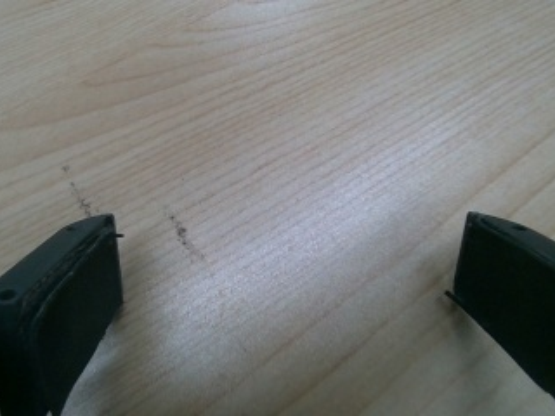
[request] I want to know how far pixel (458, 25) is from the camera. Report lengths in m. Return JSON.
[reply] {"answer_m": 0.138}
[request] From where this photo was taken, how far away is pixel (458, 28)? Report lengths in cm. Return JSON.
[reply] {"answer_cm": 13.7}
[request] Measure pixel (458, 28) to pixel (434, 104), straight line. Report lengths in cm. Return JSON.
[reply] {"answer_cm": 3.5}
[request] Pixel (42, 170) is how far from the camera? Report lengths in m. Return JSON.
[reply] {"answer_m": 0.109}
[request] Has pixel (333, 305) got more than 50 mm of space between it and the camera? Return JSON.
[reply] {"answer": true}
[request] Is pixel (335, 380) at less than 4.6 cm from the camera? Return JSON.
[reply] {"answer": false}
